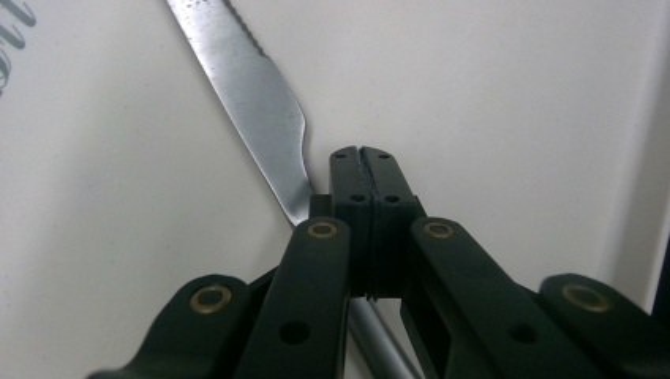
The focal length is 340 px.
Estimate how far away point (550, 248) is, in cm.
11.6
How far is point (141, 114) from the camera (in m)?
0.105
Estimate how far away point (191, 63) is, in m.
0.108
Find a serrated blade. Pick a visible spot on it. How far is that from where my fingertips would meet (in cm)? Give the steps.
Where the fingertips would meet: at (365, 195), depth ≈ 11.2 cm
Serrated blade: at (255, 103), depth ≈ 10.9 cm
Ahead = object depth − fingertip depth = 10.9 − 11.2 = -0.3 cm
Right of the fingertips ≈ -3.5 cm
Down from the fingertips ≈ -2.9 cm
Distance = √(ahead² + right² + down²) = √((-0.3)² + (-3.5)² + (-2.9)²) = 4.6 cm
